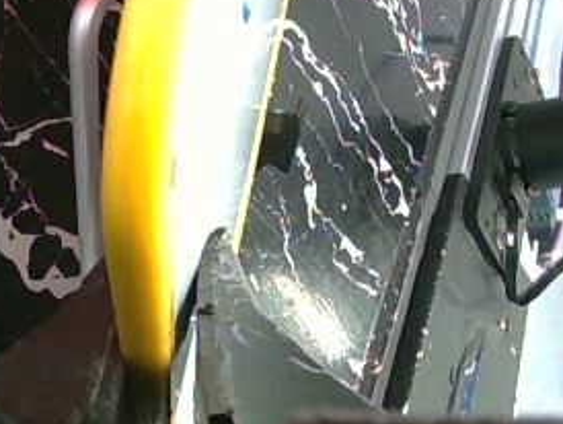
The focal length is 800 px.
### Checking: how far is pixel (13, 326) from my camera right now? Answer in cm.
It's about 23.6 cm away.

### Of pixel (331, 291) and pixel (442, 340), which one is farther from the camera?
Pixel (442, 340), it's more distant.

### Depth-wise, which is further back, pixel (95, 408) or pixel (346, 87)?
Pixel (346, 87), I'd say.

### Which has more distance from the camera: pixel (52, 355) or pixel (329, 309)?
It's pixel (329, 309).

